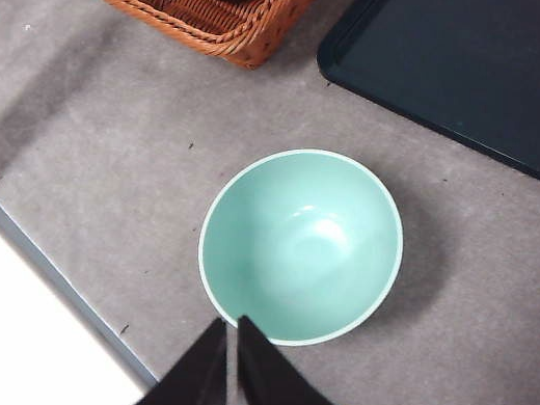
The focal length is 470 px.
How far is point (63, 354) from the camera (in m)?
0.362
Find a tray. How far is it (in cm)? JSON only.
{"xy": [469, 65], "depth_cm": 32.7}
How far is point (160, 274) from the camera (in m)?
0.357
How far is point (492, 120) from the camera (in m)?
0.307
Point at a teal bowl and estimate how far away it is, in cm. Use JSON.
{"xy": [301, 245], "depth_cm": 31.6}
